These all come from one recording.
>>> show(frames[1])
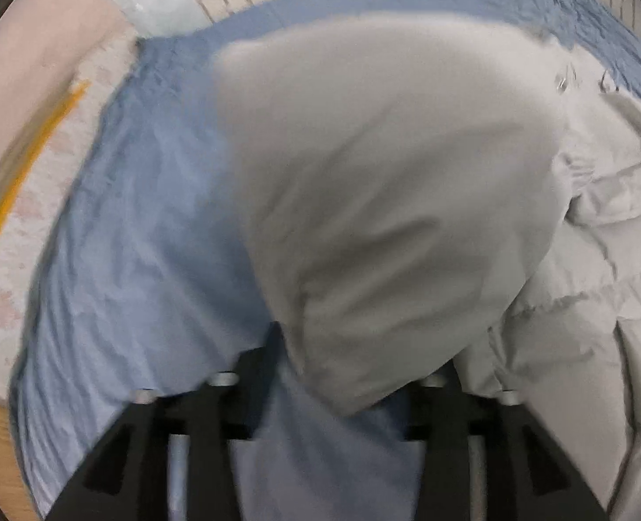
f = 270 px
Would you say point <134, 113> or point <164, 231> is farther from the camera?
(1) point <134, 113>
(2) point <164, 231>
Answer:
1
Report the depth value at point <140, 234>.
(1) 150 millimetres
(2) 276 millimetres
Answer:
2
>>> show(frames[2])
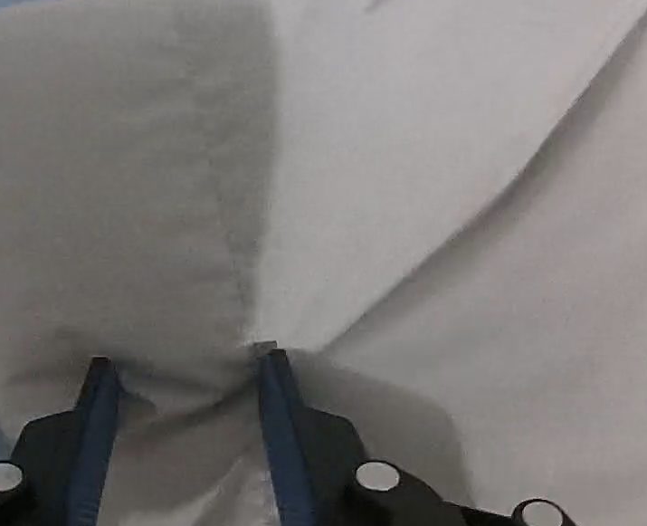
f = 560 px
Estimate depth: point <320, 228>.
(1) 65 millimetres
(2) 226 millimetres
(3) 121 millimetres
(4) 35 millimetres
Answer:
3
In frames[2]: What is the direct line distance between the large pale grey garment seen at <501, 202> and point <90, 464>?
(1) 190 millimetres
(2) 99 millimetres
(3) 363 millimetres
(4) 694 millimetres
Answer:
2
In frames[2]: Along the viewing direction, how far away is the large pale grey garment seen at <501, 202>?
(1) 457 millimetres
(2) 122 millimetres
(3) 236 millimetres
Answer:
2
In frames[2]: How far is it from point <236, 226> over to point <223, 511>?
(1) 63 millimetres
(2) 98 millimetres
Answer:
1
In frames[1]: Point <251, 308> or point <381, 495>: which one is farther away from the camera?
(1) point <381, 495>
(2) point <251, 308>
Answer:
2
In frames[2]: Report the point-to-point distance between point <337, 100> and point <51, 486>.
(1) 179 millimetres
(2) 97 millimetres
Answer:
2
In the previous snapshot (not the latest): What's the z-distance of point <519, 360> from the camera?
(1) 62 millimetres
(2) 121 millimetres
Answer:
2
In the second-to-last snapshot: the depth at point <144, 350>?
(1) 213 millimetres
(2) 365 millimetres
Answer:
1
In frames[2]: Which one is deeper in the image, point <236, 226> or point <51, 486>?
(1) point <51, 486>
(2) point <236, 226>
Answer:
2
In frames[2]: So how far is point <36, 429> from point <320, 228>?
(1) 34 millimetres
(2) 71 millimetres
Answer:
2
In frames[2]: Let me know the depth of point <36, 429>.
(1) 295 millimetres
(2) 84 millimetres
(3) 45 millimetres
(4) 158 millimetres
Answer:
2
